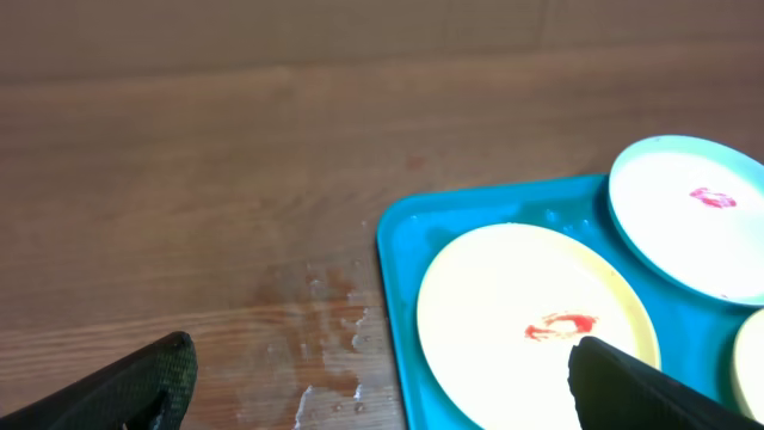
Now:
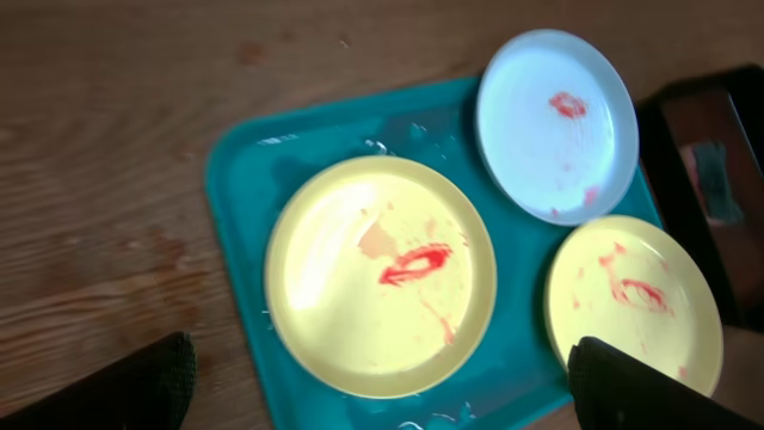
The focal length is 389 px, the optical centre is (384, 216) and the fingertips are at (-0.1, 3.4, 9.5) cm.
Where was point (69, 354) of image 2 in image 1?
[257, 352]
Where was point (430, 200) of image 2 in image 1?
[571, 267]
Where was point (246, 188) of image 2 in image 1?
[405, 245]
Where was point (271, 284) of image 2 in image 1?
[420, 321]
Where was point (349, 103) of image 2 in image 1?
[491, 189]
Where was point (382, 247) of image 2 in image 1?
[525, 305]
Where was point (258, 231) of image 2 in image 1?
[411, 279]
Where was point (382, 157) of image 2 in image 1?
[521, 224]
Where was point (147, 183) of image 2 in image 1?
[334, 238]
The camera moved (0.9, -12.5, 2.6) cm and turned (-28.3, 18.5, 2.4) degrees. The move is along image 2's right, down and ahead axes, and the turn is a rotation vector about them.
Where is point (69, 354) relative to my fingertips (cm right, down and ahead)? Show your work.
In image 1: (257, 352)
Lens distortion: small
Without the rotation = (257, 352) rotated by (28.3, -18.5, -2.4) degrees = (108, 167)
Shift in y = 167 − 354 = -187 px
Pixels from centre = 167 − 216 = -49 px
Depth = (focal length × move down − pixels from centre × move ahead) ÷ shift = (389 × (-12.5) − (-49) × 2.6) ÷ (-187) = (-4862.5 − (-127.4)) ÷ (-187) = -4735.1 ÷ (-187) = 25.3 cm
Right of the camera ≈ -20.8 cm
Down from the camera ≈ 9.1 cm
Offset = (right, down, depth) − fingertips = (-20.8, 9.1, 25.3) − (-0.1, 3.4, 9.5) = (-20.7, 5.7, 15.8) cm
Between the fingers? no
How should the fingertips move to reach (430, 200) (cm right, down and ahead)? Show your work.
In image 1: (571, 267)
Lens distortion: small
Without the rotation = (571, 267) rotated by (28.3, -18.5, -2.4) degrees = (435, 66)
Shift in y = 66 − 200 = -134 px
Pixels from centre = 66 − 216 = -150 px
Depth = (focal length × move down − pixels from centre × move ahead) ÷ shift = (389 × (-12.5) − (-150) × 2.6) ÷ (-134) = (-4862.5 − (-390)) ÷ (-134) = -4472.5 ÷ (-134) = 33.4 cm
Right of the camera = (x − centre x) × depth ÷ focal length = (430 − 384) × 33.4 ÷ 389 = 3.9 cm
Down from the camera = (y − centre y) × depth ÷ focal length = (200 − 216) × 33.4 ÷ 389 = -1.4 cm
Offset = (right, down, depth) − fingertips = (3.9, -1.4, 33.4) − (-0.1, 3.4, 9.5) = (4.0, -4.8, 23.9) cm
Between the fingers? no
